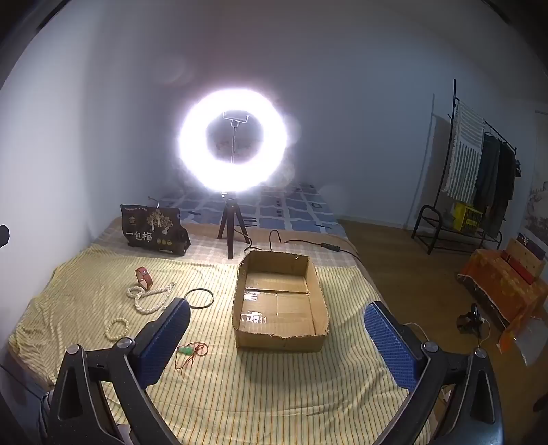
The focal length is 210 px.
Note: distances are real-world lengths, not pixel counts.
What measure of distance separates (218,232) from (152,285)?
347mm

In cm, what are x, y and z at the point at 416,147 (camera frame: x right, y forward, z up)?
(144.2, 164.7, 93.0)

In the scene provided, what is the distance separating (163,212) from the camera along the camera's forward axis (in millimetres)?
552

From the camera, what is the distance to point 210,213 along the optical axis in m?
0.947

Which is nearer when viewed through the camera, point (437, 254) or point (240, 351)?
point (240, 351)

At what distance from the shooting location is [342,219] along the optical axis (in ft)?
6.722

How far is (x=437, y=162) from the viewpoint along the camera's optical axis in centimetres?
168.8

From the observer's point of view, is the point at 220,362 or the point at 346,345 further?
the point at 346,345

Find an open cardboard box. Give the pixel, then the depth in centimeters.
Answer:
(279, 301), 47.7 centimeters

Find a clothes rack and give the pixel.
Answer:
(480, 164)

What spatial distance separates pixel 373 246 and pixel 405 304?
67.3 cm

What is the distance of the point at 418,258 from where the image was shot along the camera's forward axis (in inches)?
58.58

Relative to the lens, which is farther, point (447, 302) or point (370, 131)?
point (370, 131)

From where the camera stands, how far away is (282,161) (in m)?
1.285

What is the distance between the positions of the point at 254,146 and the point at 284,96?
136.9 cm

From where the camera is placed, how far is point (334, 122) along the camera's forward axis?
160.9cm

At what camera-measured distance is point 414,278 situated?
123.4cm

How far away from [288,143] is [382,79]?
1.160 metres

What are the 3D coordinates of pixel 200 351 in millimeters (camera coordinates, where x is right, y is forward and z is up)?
(-138, 335, -210)
